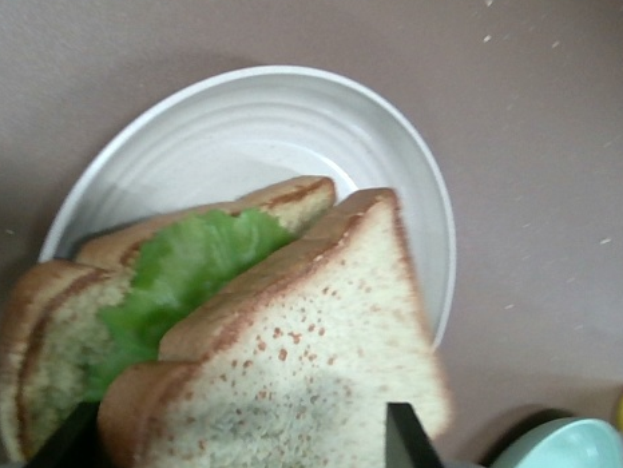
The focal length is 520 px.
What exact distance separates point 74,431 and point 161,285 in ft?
0.17

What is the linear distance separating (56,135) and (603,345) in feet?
1.46

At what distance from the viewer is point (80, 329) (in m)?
0.15

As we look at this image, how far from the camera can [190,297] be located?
171 millimetres

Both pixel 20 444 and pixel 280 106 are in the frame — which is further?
pixel 280 106

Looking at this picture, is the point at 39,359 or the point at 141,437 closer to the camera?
the point at 141,437

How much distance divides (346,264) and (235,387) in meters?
0.06

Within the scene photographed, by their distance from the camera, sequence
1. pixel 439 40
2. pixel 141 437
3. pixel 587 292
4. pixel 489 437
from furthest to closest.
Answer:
pixel 587 292, pixel 489 437, pixel 439 40, pixel 141 437

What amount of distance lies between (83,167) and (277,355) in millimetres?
101

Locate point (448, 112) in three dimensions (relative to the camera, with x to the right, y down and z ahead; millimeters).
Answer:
(75, -66, 287)

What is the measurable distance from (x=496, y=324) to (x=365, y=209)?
21.0 centimetres

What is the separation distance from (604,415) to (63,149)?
1.626ft

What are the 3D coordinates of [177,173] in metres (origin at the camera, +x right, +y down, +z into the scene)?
(-0.053, -0.024, 0.199)

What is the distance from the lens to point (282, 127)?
22.0 centimetres

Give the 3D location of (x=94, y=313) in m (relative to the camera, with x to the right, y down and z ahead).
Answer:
(-0.067, 0.025, 0.156)

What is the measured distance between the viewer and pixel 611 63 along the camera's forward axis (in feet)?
1.20

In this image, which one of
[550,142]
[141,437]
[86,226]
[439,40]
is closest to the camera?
[141,437]

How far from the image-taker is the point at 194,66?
0.662ft

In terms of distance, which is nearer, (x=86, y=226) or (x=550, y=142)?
(x=86, y=226)

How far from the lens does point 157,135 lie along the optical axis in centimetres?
18.8

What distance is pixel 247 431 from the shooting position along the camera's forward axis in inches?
5.92

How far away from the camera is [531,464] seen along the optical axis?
403 mm

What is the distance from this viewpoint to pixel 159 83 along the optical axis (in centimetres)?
19.6
